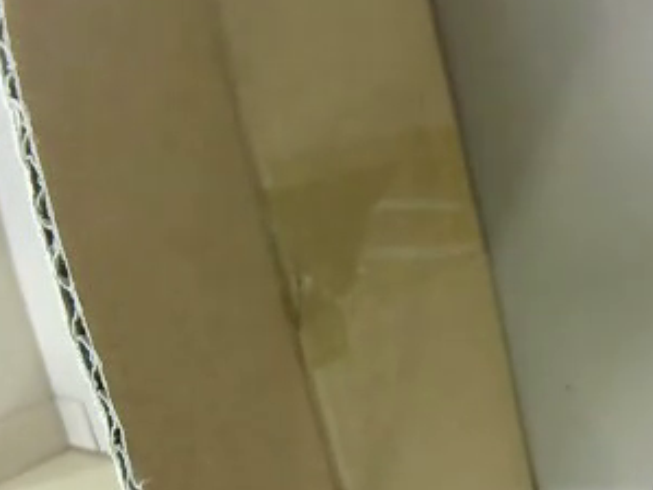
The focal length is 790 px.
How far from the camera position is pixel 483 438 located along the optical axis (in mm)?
255

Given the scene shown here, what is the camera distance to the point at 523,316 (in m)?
0.281

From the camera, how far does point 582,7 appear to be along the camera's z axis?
0.790 ft

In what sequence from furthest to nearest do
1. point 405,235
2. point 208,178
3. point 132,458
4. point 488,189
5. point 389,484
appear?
point 488,189 → point 405,235 → point 389,484 → point 208,178 → point 132,458

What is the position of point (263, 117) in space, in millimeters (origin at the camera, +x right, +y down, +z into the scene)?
(-15, -30, 183)

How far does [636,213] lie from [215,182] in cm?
15.0

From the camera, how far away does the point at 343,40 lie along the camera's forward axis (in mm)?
213

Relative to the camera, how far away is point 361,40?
0.219m

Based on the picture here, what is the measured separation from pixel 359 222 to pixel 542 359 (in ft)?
0.353

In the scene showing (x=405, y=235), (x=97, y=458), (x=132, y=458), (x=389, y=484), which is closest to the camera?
(x=132, y=458)

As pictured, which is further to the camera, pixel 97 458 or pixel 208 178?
pixel 97 458

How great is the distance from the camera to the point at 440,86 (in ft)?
0.879

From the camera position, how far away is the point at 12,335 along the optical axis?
0.495 meters

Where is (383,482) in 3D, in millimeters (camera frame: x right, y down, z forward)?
(14, 61, 200)

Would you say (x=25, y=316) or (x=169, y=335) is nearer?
(x=169, y=335)

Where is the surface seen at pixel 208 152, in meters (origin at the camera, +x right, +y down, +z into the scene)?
(-0.024, -0.018, 0.158)

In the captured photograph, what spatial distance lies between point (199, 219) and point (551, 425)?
0.186 metres

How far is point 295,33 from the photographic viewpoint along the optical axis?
19.6 cm

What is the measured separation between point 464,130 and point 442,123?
1.8 centimetres

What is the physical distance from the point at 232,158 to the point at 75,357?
36.5 centimetres

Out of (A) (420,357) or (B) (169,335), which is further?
(A) (420,357)

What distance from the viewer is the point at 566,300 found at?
10.58 inches

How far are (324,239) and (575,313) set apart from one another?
115 millimetres
